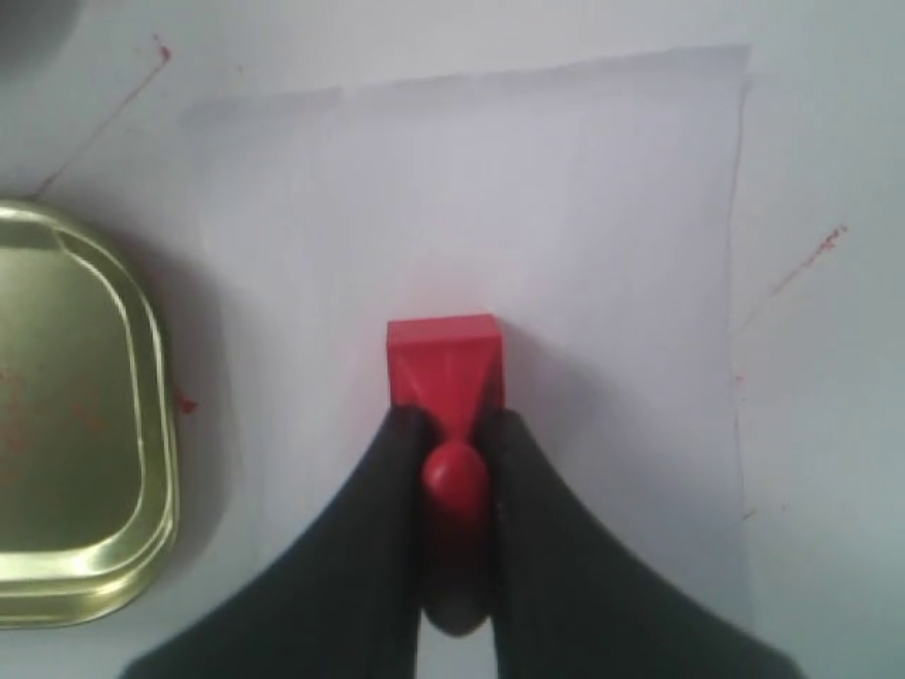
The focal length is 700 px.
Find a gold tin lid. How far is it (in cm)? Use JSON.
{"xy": [89, 491], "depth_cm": 12.3}
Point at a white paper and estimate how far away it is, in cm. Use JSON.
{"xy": [557, 198], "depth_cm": 11.8}
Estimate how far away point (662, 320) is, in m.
0.125
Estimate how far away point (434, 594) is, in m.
0.107
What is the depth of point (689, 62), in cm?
11.4
